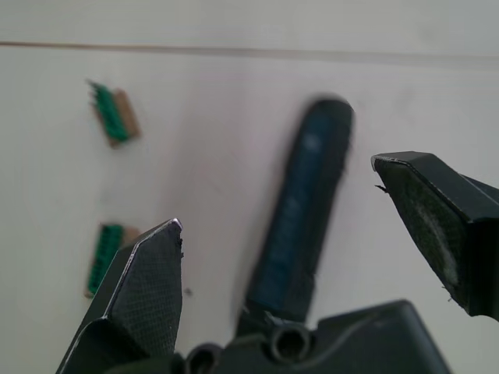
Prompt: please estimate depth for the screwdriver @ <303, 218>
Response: Looks like 6.9 in.

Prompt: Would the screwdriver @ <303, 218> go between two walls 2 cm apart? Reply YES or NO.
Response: NO

